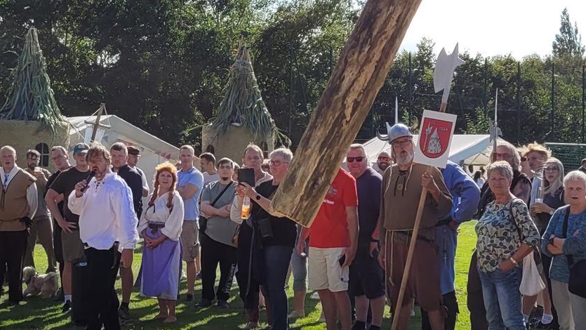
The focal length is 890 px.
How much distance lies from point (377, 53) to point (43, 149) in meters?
18.6

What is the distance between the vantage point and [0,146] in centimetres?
2152

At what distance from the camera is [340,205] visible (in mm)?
8324

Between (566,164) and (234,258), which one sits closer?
(234,258)

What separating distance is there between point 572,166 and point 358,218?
67.1 feet

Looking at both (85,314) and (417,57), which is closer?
(85,314)

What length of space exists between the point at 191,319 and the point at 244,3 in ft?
120

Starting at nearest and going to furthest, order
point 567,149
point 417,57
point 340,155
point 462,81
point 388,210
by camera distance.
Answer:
point 340,155 → point 388,210 → point 567,149 → point 462,81 → point 417,57

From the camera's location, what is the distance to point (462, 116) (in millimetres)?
35899

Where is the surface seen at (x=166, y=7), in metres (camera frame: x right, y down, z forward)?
(-5.68, -7.13, 40.52)

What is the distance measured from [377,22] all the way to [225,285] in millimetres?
8116

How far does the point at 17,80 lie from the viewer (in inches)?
844

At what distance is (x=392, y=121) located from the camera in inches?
1331

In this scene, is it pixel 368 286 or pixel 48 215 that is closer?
pixel 368 286

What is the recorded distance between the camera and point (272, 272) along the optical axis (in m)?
8.60

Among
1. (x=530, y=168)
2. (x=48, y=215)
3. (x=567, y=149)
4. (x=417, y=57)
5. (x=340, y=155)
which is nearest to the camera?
(x=340, y=155)

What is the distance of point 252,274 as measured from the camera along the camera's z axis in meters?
9.09

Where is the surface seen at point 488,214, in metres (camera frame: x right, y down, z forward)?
(1.62, 0.41, 7.26)

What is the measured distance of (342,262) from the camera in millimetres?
8190

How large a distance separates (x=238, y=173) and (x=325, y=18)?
121 feet

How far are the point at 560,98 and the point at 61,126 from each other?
22.0m

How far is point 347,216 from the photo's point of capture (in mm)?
8257

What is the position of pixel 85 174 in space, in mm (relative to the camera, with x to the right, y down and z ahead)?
(-2359, 109, 10310)
